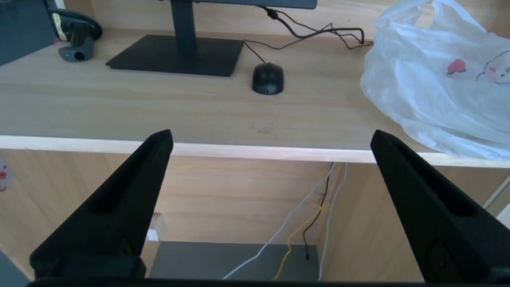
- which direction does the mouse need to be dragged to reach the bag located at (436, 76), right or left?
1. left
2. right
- 2.
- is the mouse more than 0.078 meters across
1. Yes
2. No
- 2.
